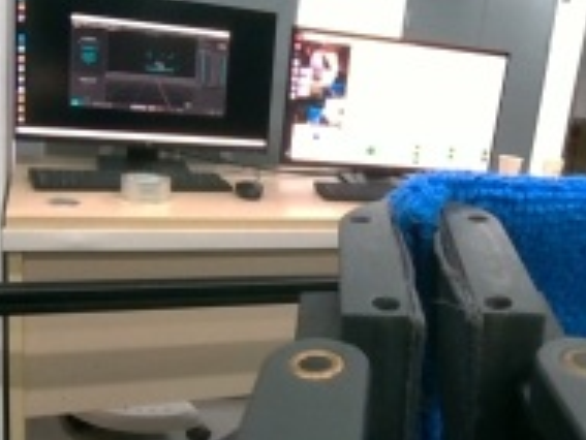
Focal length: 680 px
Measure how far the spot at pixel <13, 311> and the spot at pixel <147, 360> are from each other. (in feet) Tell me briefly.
1.6 feet
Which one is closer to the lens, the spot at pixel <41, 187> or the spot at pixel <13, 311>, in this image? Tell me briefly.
That would be the spot at pixel <13, 311>.
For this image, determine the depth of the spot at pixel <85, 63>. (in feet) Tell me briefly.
5.2 feet, roughly.
